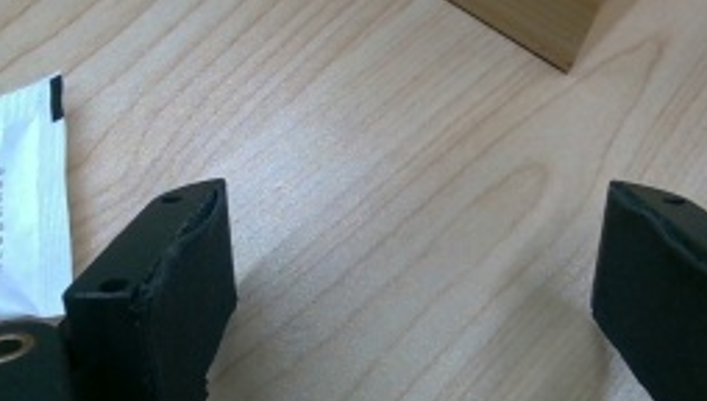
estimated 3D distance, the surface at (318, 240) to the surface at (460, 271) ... 2.6 centimetres.
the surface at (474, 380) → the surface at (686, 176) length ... 6.3 centimetres.
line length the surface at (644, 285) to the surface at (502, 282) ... 3.4 centimetres.
